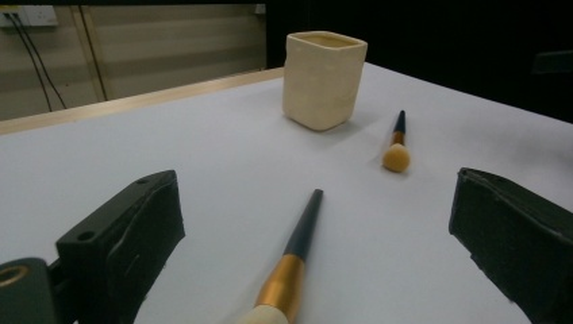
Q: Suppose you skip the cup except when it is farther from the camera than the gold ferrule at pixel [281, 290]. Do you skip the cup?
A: no
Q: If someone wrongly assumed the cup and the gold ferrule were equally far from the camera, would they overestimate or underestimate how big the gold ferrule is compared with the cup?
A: overestimate
